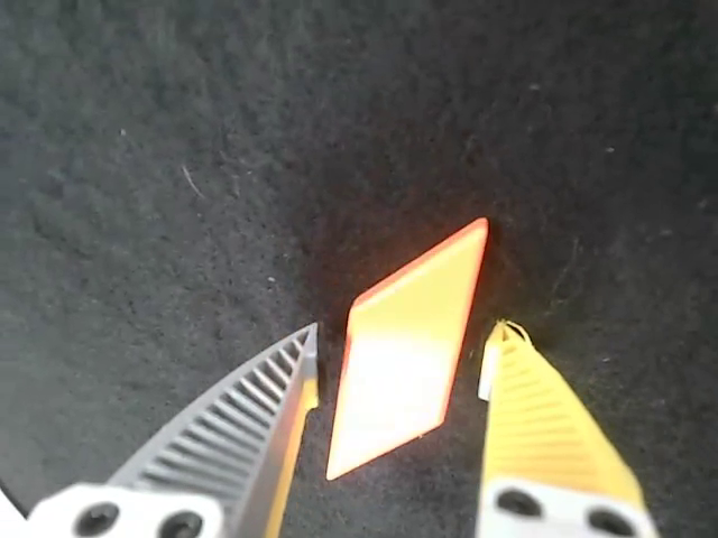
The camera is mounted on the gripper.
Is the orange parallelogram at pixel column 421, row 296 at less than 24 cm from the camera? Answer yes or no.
Yes.
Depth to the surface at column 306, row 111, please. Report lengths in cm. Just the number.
10.5
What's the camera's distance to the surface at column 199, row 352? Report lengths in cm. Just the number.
13.5
